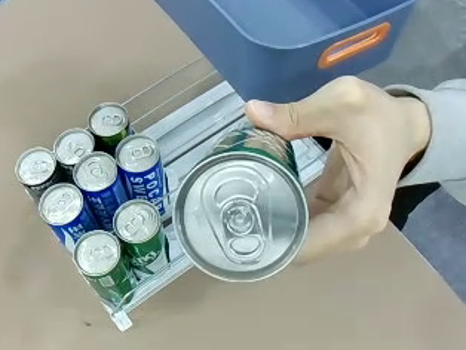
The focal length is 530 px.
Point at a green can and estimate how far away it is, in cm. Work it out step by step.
Location: (138, 229)
Opposite edges: (122, 246), (162, 228)
Apparent size = sqrt((162 - 122)**2 + (246 - 228)**2) = 44 px
Real size ~ 4.6 cm
Distance = focal length * real size / apparent size = 530 * 4.6 / 44 = 55.4 cm
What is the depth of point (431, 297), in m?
0.660
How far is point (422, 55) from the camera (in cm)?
58.6
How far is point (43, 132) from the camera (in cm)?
79.6
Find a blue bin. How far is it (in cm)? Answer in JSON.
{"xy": [290, 0], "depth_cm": 56.2}
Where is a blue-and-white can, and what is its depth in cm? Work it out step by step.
Location: (138, 154)
Opposite edges: (124, 182), (164, 170)
Apparent size = sqrt((164 - 124)**2 + (182 - 170)**2) = 42 px
Real size ~ 4.8 cm
Distance = focal length * real size / apparent size = 530 * 4.8 / 42 = 60.6 cm
